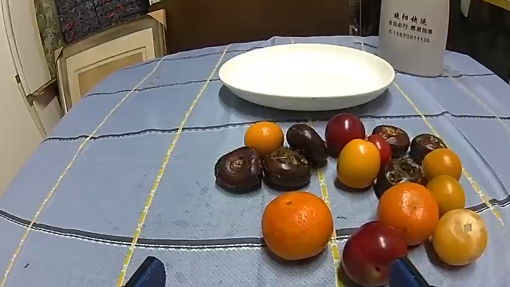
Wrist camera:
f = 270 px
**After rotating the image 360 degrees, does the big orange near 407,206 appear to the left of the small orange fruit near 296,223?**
No

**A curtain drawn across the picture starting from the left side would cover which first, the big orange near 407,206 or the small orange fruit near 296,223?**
The small orange fruit

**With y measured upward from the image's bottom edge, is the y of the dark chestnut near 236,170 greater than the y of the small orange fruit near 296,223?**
Yes

